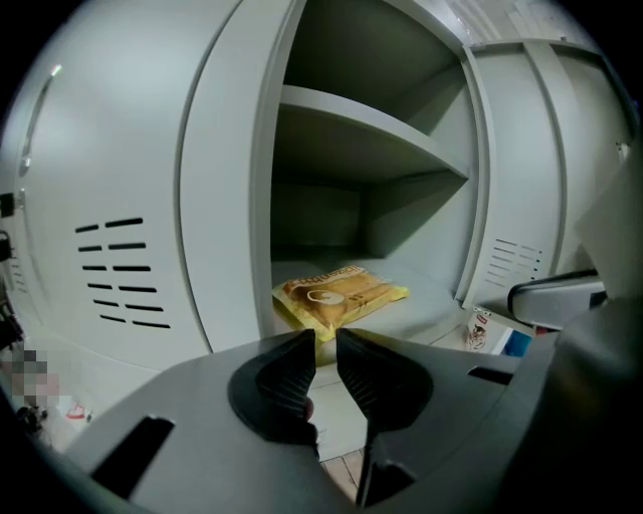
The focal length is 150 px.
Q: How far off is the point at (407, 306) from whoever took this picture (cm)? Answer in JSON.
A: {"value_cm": 17.9}
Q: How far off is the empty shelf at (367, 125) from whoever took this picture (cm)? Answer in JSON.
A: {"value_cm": 11.0}
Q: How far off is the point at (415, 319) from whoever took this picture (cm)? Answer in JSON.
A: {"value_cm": 15.5}
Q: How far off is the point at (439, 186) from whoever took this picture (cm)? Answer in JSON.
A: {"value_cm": 22.4}
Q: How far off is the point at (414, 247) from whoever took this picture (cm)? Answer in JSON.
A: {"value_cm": 29.9}
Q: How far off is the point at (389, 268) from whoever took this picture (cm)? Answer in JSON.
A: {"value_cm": 32.2}
